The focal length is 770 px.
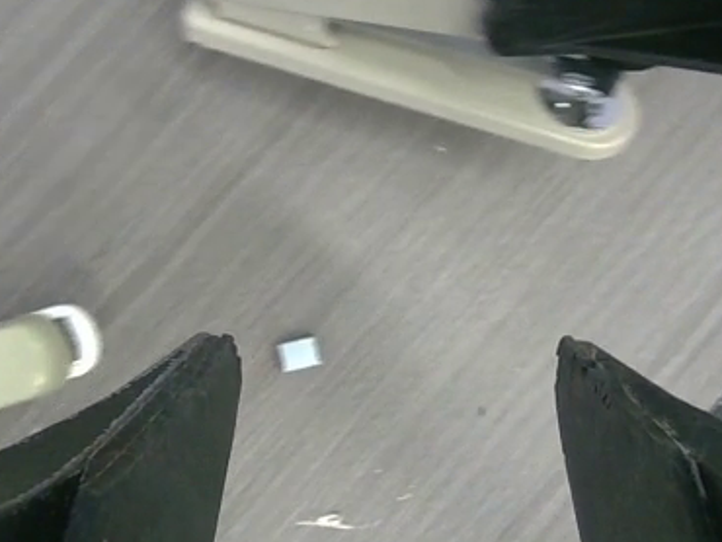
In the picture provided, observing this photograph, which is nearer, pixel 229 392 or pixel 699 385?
pixel 229 392

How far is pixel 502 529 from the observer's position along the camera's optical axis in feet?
1.113

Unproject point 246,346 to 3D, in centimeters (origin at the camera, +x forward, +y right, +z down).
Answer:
(32.4, -4.7, 3.1)

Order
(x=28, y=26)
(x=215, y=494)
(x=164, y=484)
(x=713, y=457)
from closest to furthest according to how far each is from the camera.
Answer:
(x=713, y=457) → (x=164, y=484) → (x=215, y=494) → (x=28, y=26)

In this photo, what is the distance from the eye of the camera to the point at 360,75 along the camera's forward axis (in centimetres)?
24.8

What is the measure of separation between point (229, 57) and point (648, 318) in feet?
0.707

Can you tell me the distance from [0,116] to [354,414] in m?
0.187

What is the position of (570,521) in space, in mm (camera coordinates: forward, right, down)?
(342, 95, 113)

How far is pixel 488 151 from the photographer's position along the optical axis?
0.328m

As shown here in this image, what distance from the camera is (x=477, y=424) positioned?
1.099ft

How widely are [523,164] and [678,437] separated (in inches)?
9.92

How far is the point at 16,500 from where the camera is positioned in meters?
0.073

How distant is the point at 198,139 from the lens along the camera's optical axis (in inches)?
12.49

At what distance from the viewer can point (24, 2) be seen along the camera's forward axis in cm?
30.8

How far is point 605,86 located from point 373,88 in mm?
74

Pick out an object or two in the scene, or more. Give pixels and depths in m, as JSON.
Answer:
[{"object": "staples", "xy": [297, 353], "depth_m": 0.319}]

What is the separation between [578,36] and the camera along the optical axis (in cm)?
19.6

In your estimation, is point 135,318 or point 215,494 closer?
point 215,494
